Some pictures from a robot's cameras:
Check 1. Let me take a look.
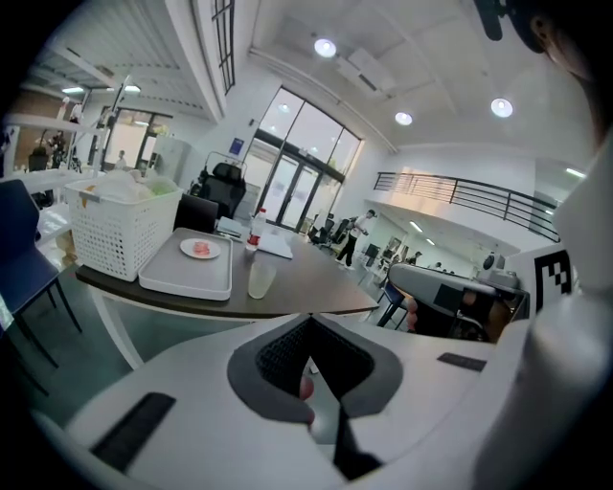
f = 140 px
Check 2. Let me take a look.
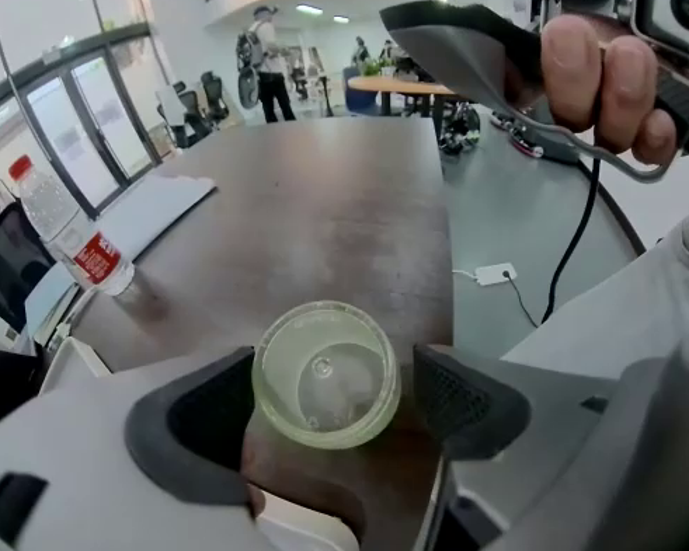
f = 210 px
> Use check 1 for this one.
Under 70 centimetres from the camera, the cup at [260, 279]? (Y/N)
Y
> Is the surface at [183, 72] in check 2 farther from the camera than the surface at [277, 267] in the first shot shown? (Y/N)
Y
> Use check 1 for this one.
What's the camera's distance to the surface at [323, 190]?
About 492 centimetres
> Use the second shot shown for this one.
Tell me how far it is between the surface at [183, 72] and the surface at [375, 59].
About 384 centimetres
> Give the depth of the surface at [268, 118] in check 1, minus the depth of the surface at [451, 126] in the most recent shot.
153 centimetres
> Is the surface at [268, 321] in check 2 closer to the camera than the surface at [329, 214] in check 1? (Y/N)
Y
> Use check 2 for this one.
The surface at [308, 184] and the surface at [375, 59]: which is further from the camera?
The surface at [375, 59]
